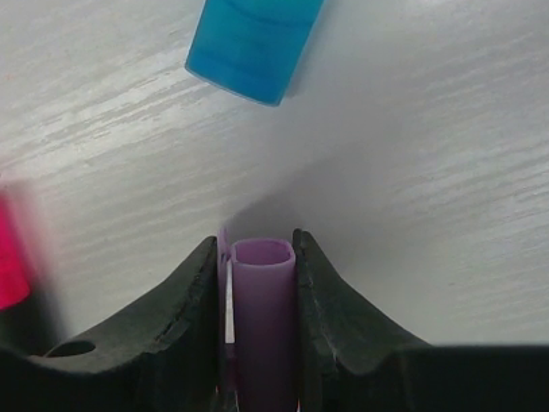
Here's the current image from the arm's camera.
For this image, determine the depth of the spot at pixel x=236, y=207. Write numbers in words.
Answer: one hundred fifty-two millimetres
If you stretched a string from the spot at pixel x=464, y=50 straight to the spot at pixel x=236, y=207, how long would it be? Write numbers in words.
Answer: seventy-three millimetres
Work out how far the spot at pixel x=464, y=50 is from the camera's viewpoint. Write numbers in words.
Answer: one hundred thirty-one millimetres
Range to the spot at pixel x=177, y=81? Write numbers in words.
Answer: one hundred forty-two millimetres
Which is further off, the spot at pixel x=70, y=247 or the spot at pixel x=456, y=62?
Answer: the spot at pixel x=70, y=247
Where along the depth axis is the spot at pixel x=534, y=106, counting from the camera? Write numbers in words.
Answer: one hundred thirty-three millimetres
Depth of the spot at pixel x=345, y=181 from the viewer? Write numbers in words.
Answer: one hundred forty-six millimetres
what is distance between the spot at pixel x=456, y=62 and the spot at pixel x=70, y=247
Write numbers in words.
Answer: one hundred twenty-two millimetres
